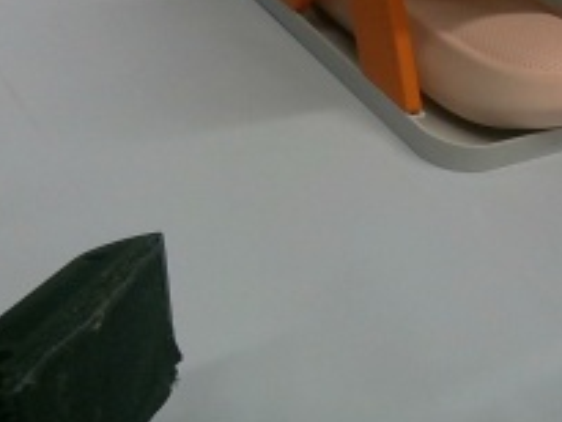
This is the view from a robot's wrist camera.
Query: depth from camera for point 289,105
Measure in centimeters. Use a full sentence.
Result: The distance from the camera to point 289,105 is 26.3 centimeters.
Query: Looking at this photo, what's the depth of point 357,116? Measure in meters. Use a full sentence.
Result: Relative to the camera, point 357,116 sits at a depth of 0.257 meters.
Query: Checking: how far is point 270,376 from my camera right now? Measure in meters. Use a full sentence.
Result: From the lens, point 270,376 is about 0.155 meters away.
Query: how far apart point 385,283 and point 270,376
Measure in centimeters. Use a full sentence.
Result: The 3D distance between point 385,283 and point 270,376 comes to 4.8 centimeters.
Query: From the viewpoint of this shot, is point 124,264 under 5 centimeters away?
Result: Nope
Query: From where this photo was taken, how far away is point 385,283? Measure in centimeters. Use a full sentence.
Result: Along the camera's viewing axis, point 385,283 is 18.1 centimeters out.
